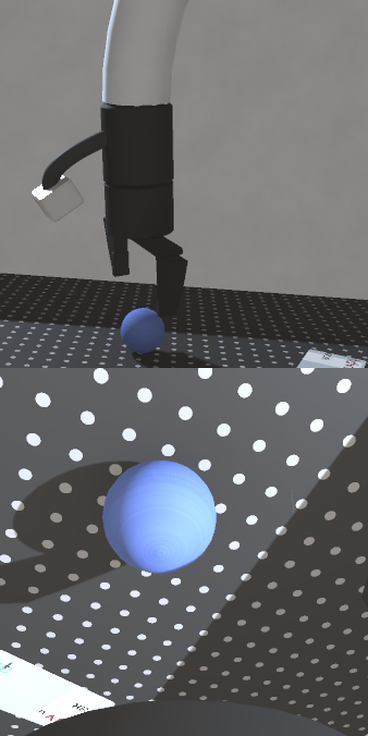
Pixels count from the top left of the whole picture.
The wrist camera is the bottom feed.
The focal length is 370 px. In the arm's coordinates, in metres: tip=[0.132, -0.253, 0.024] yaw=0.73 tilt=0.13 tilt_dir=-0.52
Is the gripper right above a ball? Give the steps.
Ball: at (159, 516)
Going straight down, the gripper lands at: (177, 548)
Offset right in the picture ≈ -0.006 m
Offset up in the picture ≈ 0.010 m
Picture right, in the arm's axes = (cos(yaw), sin(yaw)) = (cos(0.73), sin(0.73)) = (0.745, 0.667)
Picture up, in the arm's axes = (-sin(yaw), cos(yaw)) = (-0.667, 0.745)
Move = offset right × picture right + offset up × picture up = -0.006 × (0.745, 0.667) + 0.010 × (-0.667, 0.745) = (-0.011, 0.003) m
Target = tip + move = (0.132, -0.253) + (-0.011, 0.003) = (0.121, -0.250) m
Distance to move = √((-0.011)² + 0.003²) = 0.011 m
Lined up (within 0.02 m)? 0.011 < 0.02, so yes
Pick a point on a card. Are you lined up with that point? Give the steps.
Card: at (26, 689)
Going straight down, the gripper lands at: (177, 548)
Offset right in the picture ≈ -0.092 m
Offset up in the picture ≈ -0.140 m
Picture right, in the arm's axes = (cos(yaw), sin(yaw)) = (cos(0.73), sin(0.73)) = (0.745, 0.667)
Picture up, in the arm's axes = (-sin(yaw), cos(yaw)) = (-0.667, 0.745)
Move = offset right × picture right + offset up × picture up = -0.092 × (0.745, 0.667) + (-0.140) × (-0.667, 0.745) = (0.025, -0.166) m
Target = tip + move = (0.132, -0.253) + (0.025, -0.166) = (0.157, -0.419) m
Distance to move = √(0.025² + (-0.166)²) = 0.168 m
Lined up (within 0.02 m)? 0.168 ≥ 0.02, so no
